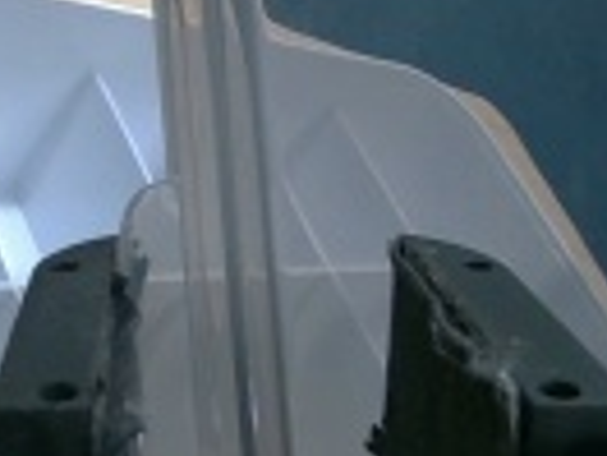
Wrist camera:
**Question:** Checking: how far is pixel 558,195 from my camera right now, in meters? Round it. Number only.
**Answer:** 0.20

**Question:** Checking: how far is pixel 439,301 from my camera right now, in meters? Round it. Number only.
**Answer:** 0.09

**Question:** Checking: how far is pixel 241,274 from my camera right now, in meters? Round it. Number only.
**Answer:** 0.10

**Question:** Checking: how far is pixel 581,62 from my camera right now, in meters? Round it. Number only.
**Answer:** 0.21

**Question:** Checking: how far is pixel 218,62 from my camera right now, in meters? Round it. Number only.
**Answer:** 0.10

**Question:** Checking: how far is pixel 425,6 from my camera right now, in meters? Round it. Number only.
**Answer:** 0.18

